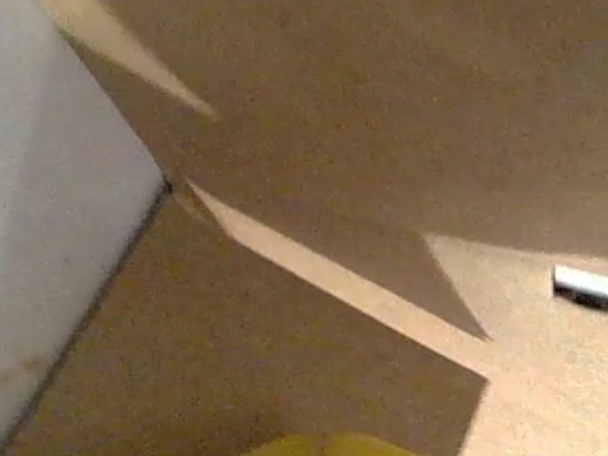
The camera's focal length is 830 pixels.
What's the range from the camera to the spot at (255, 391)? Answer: It's about 104 mm away.
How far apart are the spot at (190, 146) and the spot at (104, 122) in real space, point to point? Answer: ~10 mm
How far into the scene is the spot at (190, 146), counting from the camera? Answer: The spot at (190, 146) sits about 98 mm away.
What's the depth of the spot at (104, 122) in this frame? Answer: Its depth is about 96 mm.
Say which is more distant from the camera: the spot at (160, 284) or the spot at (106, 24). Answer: the spot at (160, 284)
